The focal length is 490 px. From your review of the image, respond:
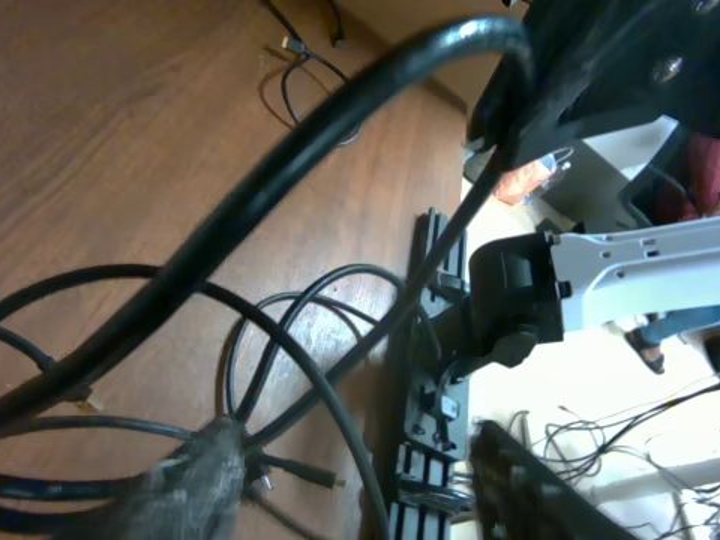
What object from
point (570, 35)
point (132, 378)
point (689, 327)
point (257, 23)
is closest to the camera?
point (570, 35)

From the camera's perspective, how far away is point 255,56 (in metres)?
0.59

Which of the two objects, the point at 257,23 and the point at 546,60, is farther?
the point at 257,23

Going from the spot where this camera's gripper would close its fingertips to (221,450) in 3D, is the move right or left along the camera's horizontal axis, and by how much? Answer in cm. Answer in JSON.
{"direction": "left", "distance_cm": 2.2}

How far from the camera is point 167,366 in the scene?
1.142ft

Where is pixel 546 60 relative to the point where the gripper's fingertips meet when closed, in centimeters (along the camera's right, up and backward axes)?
(4.3, 8.2, -1.5)

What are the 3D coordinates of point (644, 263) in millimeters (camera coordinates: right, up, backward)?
(203, 5, -343)

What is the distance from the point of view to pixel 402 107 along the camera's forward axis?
28.64 inches

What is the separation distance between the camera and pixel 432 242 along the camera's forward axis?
0.57 meters

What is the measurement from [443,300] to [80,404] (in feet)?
1.10

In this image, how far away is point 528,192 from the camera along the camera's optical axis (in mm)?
2590

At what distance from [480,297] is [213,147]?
11.51 inches

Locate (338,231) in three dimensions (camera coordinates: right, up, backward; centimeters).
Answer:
(-2.3, 4.0, -51.6)

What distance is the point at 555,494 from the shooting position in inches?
2.57

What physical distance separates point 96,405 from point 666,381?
2910 millimetres

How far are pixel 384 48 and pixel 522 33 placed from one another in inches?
29.61

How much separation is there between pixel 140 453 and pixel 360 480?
0.553 feet

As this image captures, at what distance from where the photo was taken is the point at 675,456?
2058 mm

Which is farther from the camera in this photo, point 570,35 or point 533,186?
point 533,186

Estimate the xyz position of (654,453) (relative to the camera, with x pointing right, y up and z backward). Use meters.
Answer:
(1.230, -0.766, -1.998)

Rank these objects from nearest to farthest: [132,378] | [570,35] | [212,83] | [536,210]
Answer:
[570,35] < [132,378] < [212,83] < [536,210]

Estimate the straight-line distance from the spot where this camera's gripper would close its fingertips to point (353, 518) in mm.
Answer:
315

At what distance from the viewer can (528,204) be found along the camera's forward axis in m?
2.73

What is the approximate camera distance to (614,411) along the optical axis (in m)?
2.15

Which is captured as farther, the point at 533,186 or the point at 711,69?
the point at 533,186

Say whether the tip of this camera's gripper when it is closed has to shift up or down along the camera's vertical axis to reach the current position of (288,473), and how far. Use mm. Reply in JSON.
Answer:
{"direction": "down", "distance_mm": 116}

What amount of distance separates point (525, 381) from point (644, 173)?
1184mm
